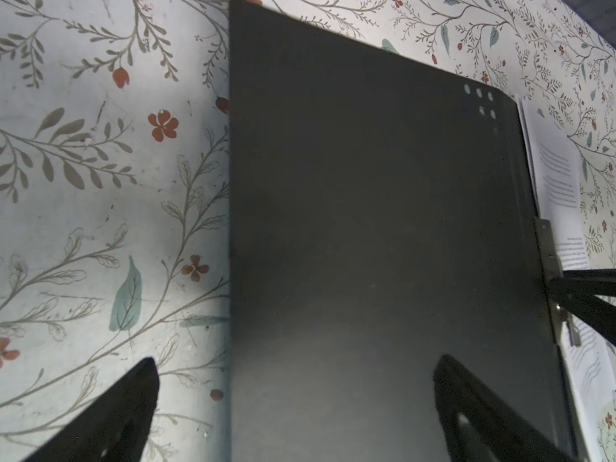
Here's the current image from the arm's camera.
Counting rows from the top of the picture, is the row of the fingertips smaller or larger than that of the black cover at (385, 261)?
Larger.
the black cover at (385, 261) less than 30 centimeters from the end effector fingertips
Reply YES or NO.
YES.
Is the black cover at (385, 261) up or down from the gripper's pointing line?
Down.
